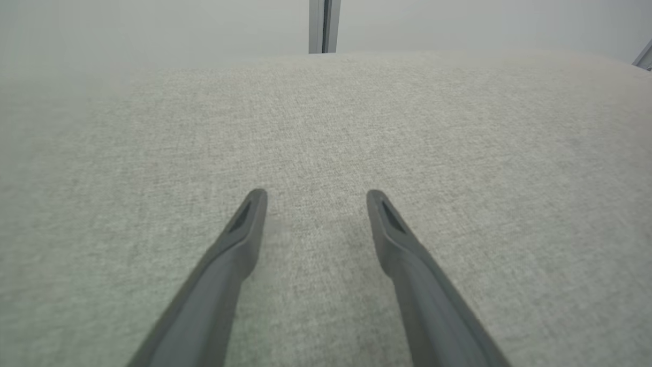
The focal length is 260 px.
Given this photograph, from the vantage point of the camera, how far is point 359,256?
101 millimetres

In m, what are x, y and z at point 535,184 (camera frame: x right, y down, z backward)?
(0.108, 0.001, -0.133)

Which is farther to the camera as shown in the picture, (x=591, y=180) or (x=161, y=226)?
(x=591, y=180)

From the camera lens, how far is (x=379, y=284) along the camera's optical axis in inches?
3.72

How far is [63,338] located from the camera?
3.04 inches

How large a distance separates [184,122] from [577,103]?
295mm

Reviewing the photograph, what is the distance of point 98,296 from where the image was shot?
0.086 m

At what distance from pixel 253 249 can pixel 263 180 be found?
4.7cm

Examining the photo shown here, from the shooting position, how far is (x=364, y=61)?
0.236 meters

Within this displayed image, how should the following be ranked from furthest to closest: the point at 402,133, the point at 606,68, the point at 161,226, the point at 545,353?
the point at 606,68 > the point at 402,133 > the point at 161,226 > the point at 545,353

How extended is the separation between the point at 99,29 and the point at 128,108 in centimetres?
43.2

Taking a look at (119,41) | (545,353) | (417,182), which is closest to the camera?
(545,353)

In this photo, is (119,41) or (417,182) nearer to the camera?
(417,182)

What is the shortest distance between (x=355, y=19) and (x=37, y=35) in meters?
0.577

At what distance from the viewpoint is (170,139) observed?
14.6cm

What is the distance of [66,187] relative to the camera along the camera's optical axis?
0.387 ft

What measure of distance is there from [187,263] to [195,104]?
0.119 meters

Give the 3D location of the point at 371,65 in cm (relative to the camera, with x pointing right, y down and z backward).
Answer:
(4.1, -10.6, -23.1)

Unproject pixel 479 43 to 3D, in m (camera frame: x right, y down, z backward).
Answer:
(0.375, -0.343, -0.622)

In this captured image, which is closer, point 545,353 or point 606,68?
point 545,353

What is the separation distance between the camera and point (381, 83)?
0.205 meters

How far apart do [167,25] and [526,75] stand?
552mm

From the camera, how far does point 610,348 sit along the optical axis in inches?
3.29
